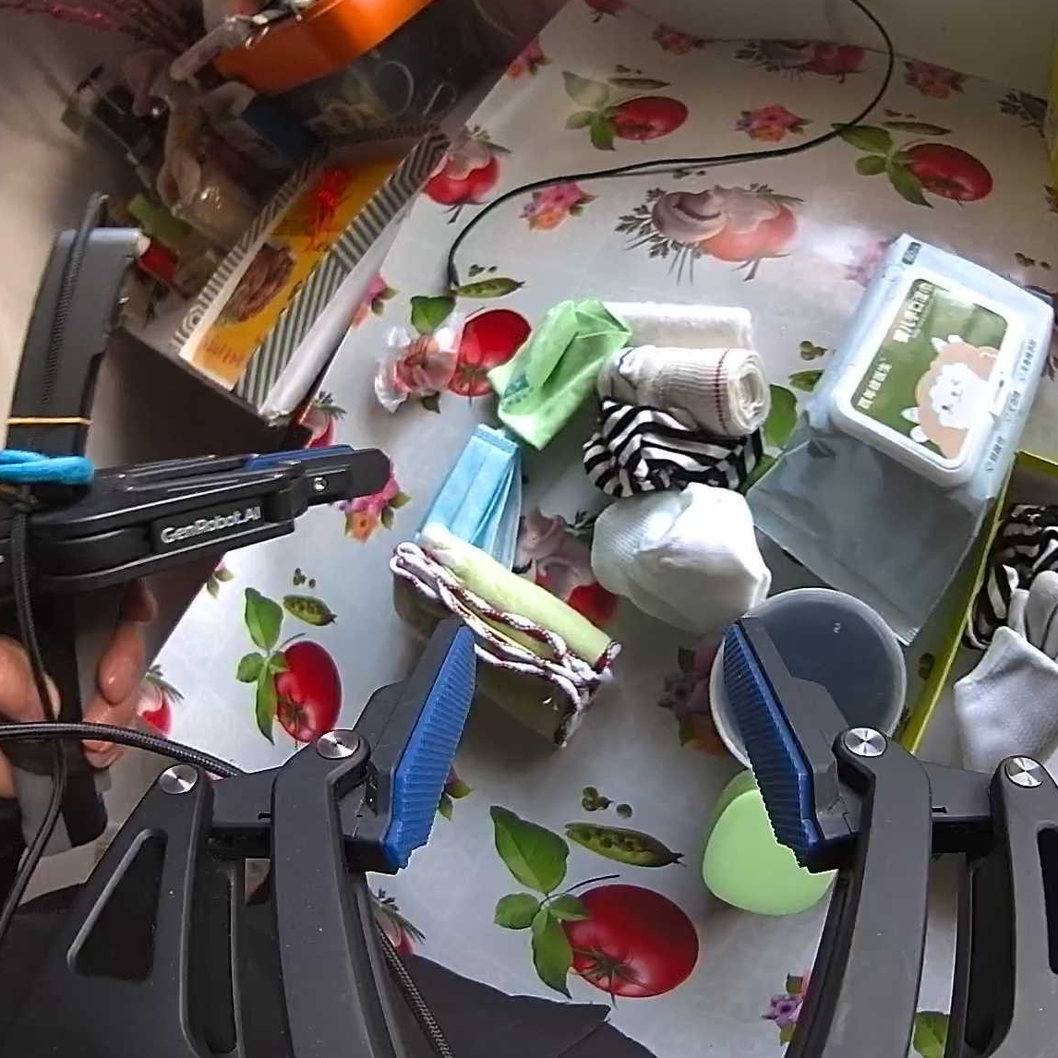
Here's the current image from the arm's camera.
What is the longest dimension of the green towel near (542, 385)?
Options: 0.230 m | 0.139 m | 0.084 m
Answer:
0.084 m
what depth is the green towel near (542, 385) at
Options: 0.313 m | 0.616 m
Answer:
0.313 m
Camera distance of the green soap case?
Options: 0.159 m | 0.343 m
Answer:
0.159 m
